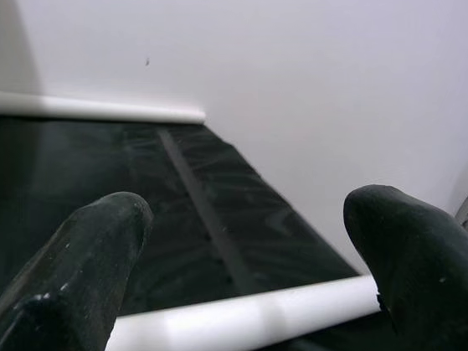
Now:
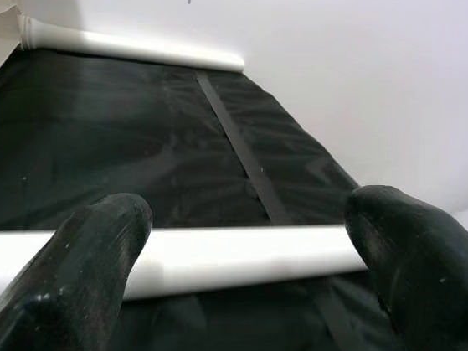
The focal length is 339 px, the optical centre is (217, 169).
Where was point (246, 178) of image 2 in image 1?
[209, 240]
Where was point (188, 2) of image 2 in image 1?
[147, 64]
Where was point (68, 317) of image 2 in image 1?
on the gripper
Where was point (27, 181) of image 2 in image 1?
out of view
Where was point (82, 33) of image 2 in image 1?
[42, 98]
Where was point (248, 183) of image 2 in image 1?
[211, 246]
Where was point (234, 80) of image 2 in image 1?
[196, 133]
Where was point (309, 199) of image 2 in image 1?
[271, 256]
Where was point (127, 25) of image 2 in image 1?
[87, 87]
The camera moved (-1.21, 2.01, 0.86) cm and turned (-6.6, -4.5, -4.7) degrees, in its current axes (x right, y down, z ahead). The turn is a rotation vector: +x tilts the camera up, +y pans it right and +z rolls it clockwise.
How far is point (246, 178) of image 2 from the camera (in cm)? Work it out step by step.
Same point in image 1: (209, 240)
Lens distortion: small
Corrected for the turn = (209, 240) rotated by (6.6, 4.5, 4.7) degrees = (231, 200)
Disparity in y = 200 − 178 = 22 px
Pixels from centre = 200 − 169 = 31 px
Depth = (focal length × move down − pixels from centre × move ahead) / disparity = (339 × 2.01 − 31 × 0.86) / 22 = (681.39 − 26.66) / 22 = 654.73 / 22 = 29.8 cm
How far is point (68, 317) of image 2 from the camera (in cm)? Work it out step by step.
Same point in image 1: it moves with the camera, so can't triangulate
Depth ≈ 5.7 cm
